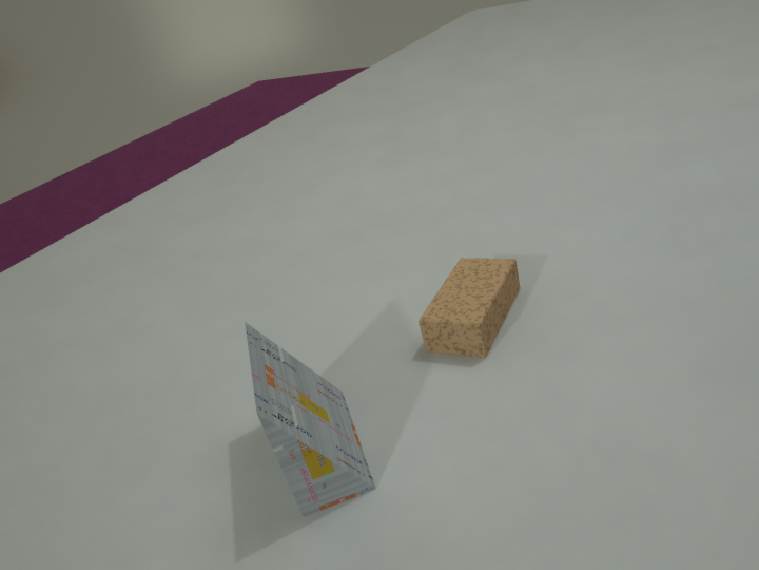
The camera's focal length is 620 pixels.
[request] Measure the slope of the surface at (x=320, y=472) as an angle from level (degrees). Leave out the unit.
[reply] 90
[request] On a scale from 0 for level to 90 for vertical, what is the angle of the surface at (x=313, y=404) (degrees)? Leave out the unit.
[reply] 61
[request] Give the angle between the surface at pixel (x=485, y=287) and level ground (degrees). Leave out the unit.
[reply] 0
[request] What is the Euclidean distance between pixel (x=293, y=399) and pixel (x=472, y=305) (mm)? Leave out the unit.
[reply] 118
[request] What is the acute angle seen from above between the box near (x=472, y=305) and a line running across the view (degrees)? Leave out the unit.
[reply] 63
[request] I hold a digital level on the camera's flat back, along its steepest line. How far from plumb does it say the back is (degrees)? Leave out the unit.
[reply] 29
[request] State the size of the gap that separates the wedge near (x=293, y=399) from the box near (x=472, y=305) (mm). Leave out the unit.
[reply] 54
